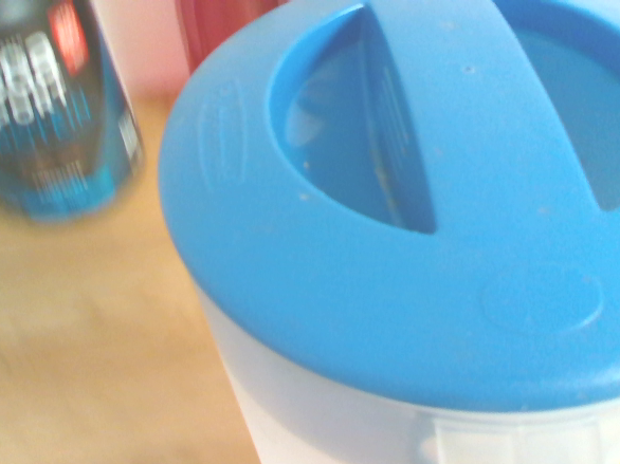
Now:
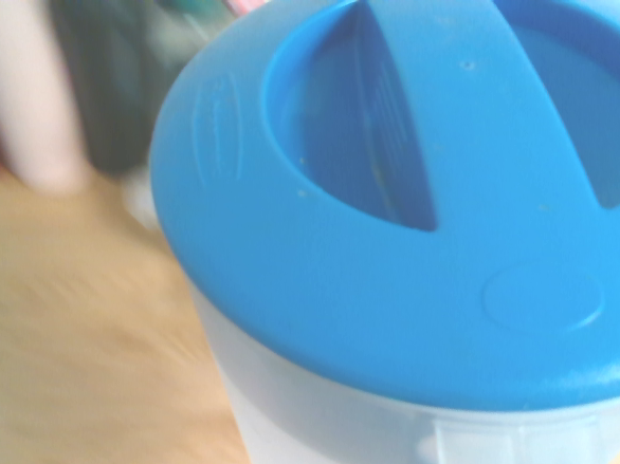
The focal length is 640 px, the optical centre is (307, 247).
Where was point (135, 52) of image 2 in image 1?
out of view
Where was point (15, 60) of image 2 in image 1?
out of view
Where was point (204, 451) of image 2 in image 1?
out of view
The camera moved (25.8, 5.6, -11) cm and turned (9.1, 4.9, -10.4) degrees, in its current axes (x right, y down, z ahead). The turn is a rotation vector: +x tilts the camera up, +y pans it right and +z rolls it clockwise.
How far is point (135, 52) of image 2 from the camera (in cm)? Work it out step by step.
Same point in image 1: out of view, so can't triangulate
Depth ≈ 57.8 cm
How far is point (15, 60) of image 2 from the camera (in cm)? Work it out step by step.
Same point in image 1: out of view, so can't triangulate
Depth ≈ 56.3 cm
